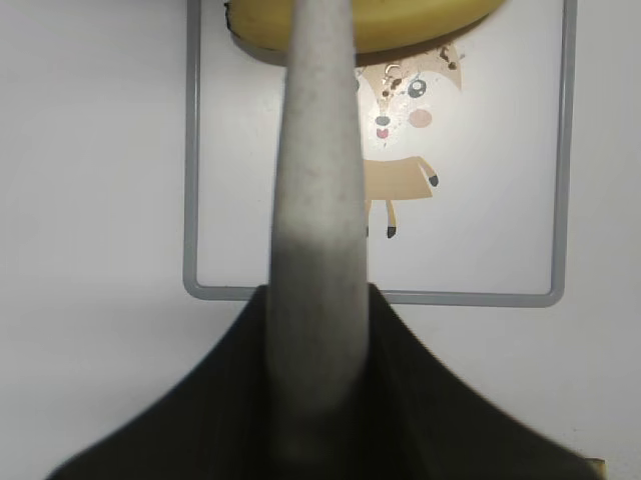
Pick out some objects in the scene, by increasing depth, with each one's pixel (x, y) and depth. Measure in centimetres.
1. yellow banana: [379, 25], 25.7 cm
2. white cutting board: [460, 142], 28.7 cm

